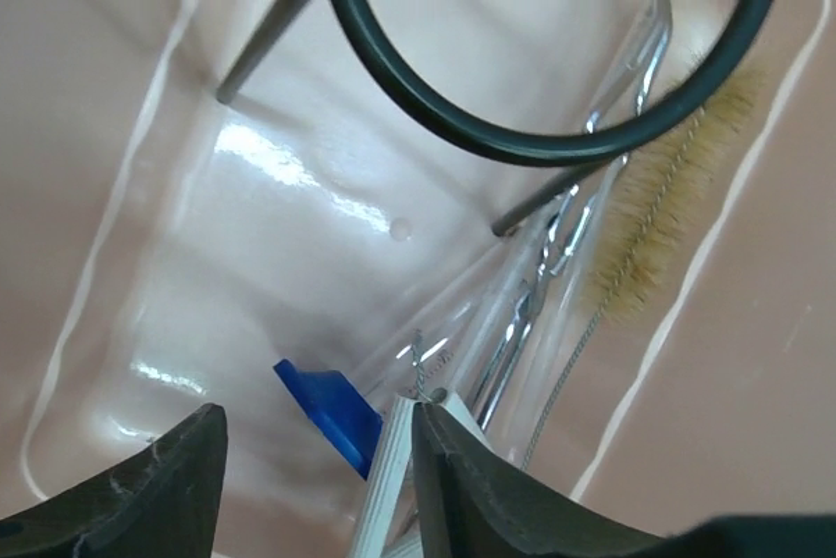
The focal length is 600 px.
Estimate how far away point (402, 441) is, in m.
0.168
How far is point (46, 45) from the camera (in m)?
0.114
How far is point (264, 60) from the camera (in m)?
0.212
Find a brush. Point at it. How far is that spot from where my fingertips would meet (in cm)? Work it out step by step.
Where the fingertips would meet: at (322, 417), depth ≈ 14.9 cm
Brush: at (660, 191), depth ≈ 20.4 cm
Ahead = object depth - fingertip depth = 20.4 - 14.9 = 5.5 cm
Right of the fingertips ≈ 11.2 cm
Down from the fingertips ≈ -7.0 cm
Straight-line distance = sqrt(ahead^2 + right^2 + down^2) = sqrt(5.5^2 + 11.2^2 + (-7.0)^2) = 14.3 cm
